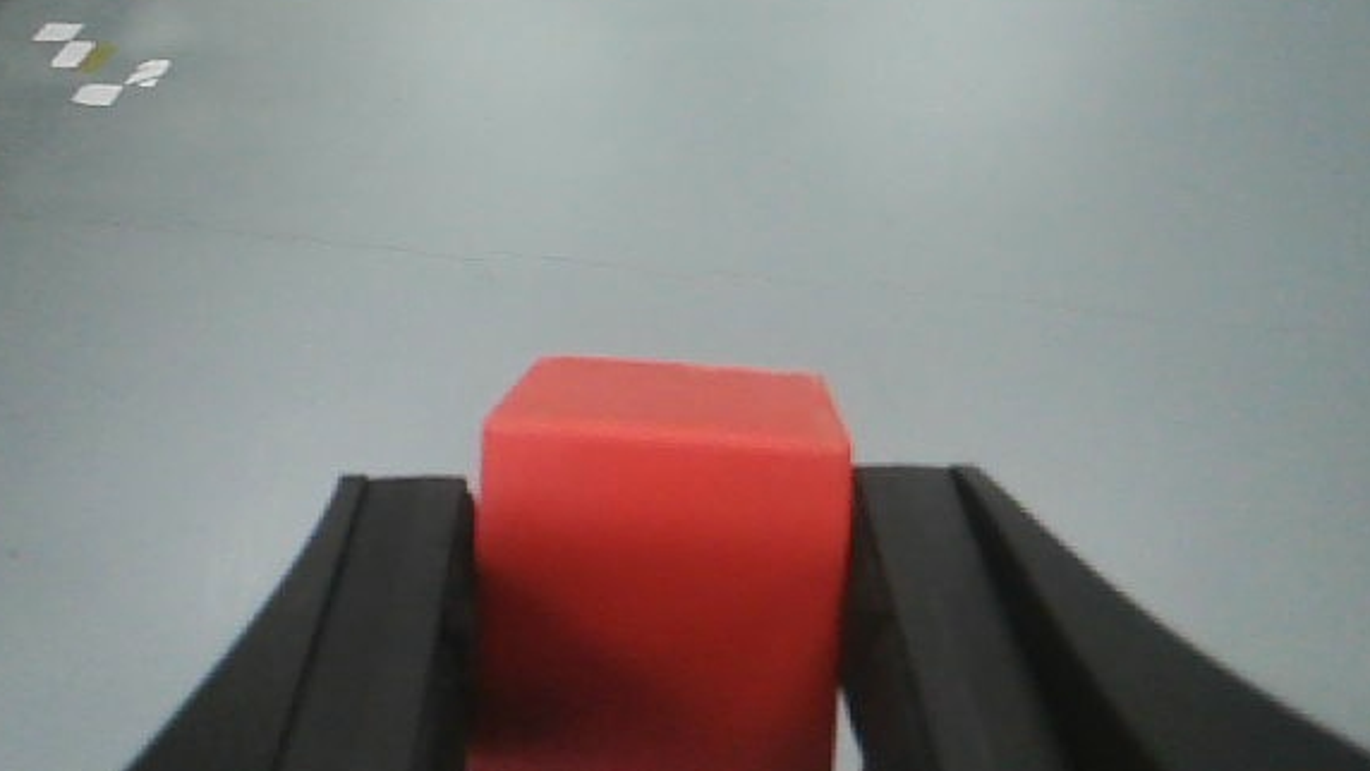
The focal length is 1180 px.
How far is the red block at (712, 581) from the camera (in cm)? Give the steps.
Physical size ≈ 3.6 cm
Edge pixels: (478, 563), (843, 591)
Size in the image = √((843 - 478)² + (591 - 563)²) = 366 px
Distance = focal length × physical size / size in the image = 1180 × 3.6 / 366 = 11.6 cm
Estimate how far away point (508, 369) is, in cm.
133.4
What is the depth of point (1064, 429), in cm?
121.6
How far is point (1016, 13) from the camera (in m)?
1.71
